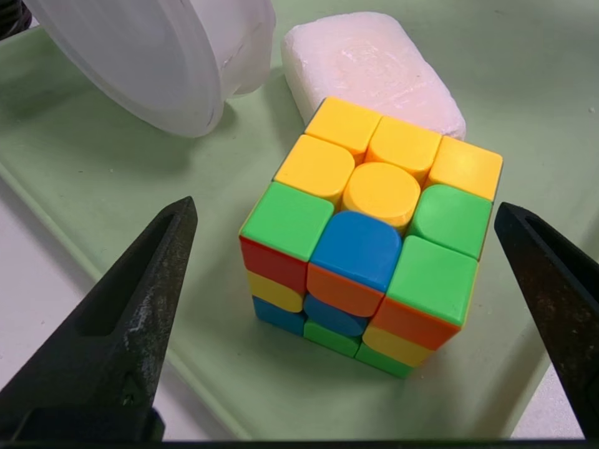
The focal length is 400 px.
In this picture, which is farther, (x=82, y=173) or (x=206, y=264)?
(x=82, y=173)

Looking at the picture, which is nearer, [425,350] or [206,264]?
[425,350]

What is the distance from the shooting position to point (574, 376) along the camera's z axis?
81mm

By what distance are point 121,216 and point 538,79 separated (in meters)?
0.223

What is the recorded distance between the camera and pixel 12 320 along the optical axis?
143 millimetres

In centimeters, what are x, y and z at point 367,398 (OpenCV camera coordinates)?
(2.2, 5.6, 12.8)

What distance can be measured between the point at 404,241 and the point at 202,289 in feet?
0.259

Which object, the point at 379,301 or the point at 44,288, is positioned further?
the point at 44,288

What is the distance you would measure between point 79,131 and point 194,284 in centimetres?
9.9

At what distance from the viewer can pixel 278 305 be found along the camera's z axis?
0.400ft

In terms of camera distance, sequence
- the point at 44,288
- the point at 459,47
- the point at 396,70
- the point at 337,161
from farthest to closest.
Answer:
the point at 459,47
the point at 396,70
the point at 44,288
the point at 337,161

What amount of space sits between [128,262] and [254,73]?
10.1 cm

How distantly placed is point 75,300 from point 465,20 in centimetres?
25.8

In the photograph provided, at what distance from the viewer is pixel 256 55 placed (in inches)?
6.06

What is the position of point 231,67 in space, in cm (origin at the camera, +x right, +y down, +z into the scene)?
(-2.4, -5.6, 14.5)

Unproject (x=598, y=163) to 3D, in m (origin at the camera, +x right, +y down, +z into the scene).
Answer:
(0.142, -0.029, 0.184)

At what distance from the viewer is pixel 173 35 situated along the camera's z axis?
132 millimetres

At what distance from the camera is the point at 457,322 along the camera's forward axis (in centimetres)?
8.5

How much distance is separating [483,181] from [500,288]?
64mm

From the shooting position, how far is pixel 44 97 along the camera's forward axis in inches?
7.90

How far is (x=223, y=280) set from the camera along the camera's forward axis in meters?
0.150

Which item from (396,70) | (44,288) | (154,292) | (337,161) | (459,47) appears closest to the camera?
(154,292)

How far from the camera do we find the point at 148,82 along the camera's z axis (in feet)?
0.525
